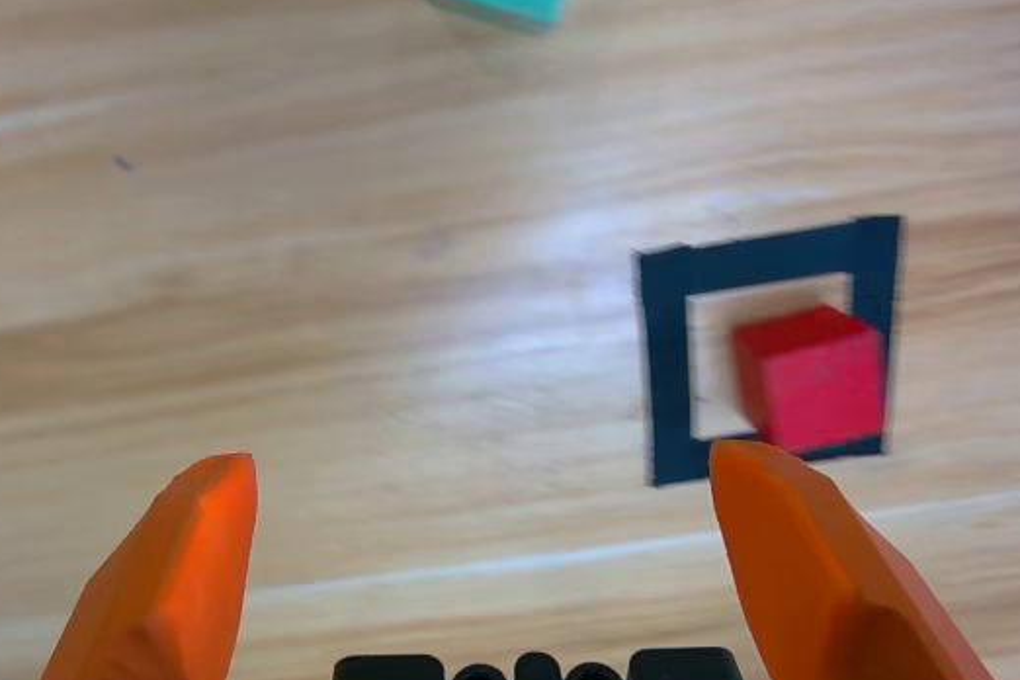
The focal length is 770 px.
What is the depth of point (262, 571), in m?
0.36
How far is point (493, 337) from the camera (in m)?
0.31
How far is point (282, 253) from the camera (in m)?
0.30
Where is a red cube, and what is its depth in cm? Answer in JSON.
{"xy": [811, 364], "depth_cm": 27.4}
